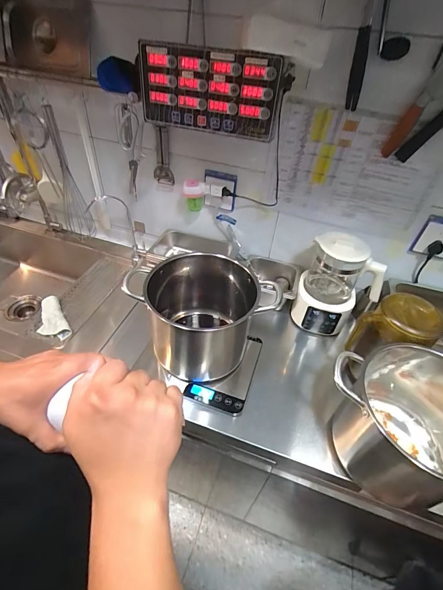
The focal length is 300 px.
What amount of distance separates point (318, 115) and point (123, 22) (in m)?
0.37

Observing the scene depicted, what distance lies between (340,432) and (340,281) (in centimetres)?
37.0

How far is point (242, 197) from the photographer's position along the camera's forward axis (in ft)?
2.57

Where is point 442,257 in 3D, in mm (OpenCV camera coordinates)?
(519, -88, 714)

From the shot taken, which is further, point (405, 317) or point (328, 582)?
point (328, 582)

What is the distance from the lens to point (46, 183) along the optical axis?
820mm

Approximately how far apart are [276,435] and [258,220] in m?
0.54

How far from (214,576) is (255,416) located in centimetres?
76.9

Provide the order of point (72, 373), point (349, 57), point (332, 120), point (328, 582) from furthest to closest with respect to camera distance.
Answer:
point (328, 582) → point (332, 120) → point (349, 57) → point (72, 373)

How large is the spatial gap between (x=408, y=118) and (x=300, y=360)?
22.64 inches

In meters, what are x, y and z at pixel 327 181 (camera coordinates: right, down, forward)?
(0.245, -0.261, 0.699)

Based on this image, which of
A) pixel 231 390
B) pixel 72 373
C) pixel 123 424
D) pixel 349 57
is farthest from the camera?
pixel 231 390

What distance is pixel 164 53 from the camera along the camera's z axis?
0.49m

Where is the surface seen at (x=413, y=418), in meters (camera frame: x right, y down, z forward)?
(0.417, 0.269, 0.660)

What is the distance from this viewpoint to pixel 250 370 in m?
0.76

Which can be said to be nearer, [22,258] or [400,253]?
[400,253]

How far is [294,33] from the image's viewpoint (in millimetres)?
436

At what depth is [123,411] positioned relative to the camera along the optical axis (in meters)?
0.25

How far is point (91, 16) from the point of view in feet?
1.88

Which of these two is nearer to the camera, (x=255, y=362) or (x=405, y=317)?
(x=405, y=317)

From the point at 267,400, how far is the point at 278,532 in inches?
29.22

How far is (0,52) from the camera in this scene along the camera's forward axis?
0.69 metres

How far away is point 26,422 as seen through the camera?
0.32 meters
